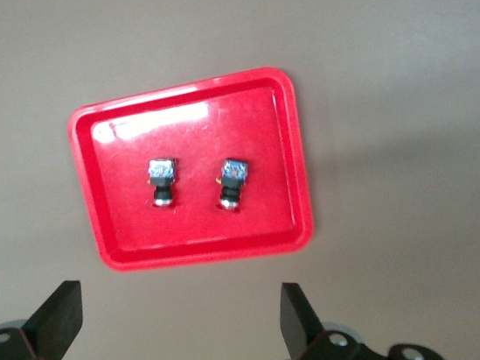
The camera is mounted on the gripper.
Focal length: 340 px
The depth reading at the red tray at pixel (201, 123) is 19.9 in.
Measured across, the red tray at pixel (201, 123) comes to 13.1 in.
